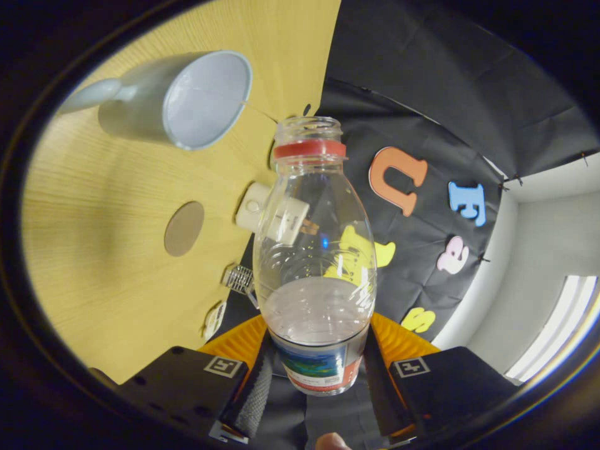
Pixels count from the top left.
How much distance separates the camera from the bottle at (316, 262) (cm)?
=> 8.4 cm
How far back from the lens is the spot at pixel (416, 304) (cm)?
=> 95.8 cm
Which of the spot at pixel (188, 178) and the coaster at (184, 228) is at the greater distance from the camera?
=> The coaster at (184, 228)
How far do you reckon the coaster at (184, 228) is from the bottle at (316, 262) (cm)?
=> 34.0 cm
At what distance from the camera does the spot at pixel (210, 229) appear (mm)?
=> 457 mm
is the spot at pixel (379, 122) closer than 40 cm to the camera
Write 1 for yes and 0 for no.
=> 0
